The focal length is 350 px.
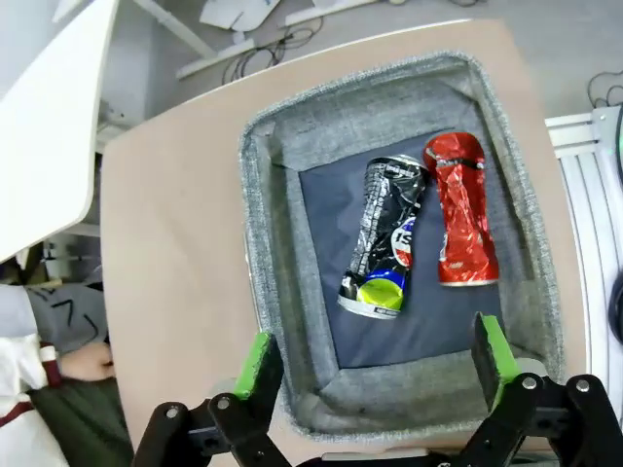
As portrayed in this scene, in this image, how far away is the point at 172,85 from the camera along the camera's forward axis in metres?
1.419

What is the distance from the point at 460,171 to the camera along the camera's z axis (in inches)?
10.22

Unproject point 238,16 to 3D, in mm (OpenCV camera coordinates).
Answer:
(-314, -968, 1301)

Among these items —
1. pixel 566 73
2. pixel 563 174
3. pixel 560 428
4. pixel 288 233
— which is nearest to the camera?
pixel 560 428

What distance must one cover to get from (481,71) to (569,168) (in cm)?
27.0

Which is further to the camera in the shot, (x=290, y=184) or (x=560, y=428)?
(x=290, y=184)

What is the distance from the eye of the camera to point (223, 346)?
0.372 meters

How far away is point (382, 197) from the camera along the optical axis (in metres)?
0.278

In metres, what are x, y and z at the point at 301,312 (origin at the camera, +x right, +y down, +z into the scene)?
(-0.010, 0.071, 0.333)

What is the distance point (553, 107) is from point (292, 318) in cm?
111.5

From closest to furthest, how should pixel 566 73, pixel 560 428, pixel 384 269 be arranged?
1. pixel 560 428
2. pixel 384 269
3. pixel 566 73

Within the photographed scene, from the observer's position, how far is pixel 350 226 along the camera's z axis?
0.337 m

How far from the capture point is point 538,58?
92.5 centimetres

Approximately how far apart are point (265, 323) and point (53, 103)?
0.667 m

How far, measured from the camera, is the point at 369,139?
335 millimetres

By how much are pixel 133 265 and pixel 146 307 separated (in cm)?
6.0

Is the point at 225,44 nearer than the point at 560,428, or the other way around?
the point at 560,428

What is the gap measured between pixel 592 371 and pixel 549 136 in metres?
0.330

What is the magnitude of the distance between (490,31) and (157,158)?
1.441 feet

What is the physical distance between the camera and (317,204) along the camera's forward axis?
0.348 metres

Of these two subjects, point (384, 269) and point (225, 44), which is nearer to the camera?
point (384, 269)

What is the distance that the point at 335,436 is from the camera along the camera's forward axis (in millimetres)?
243

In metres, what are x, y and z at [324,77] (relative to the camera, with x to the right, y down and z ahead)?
(0.015, -0.182, 0.370)
